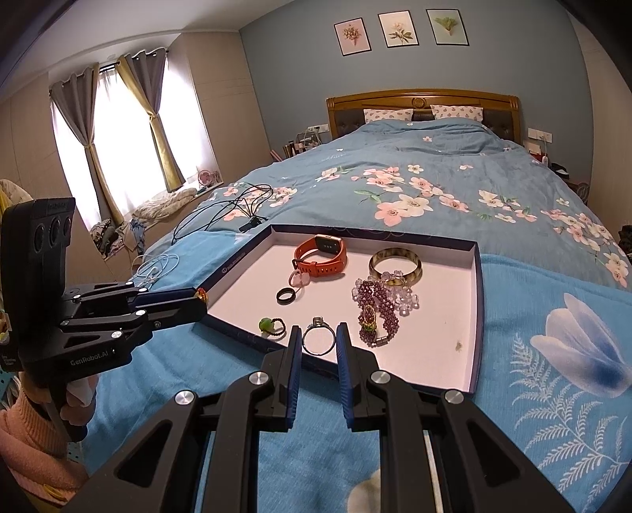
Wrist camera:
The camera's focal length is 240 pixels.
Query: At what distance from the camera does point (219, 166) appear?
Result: 221.8 cm
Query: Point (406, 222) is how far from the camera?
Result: 47.0 cm
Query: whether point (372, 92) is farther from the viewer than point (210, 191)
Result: nope
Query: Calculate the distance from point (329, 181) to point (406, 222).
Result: 32.8 cm
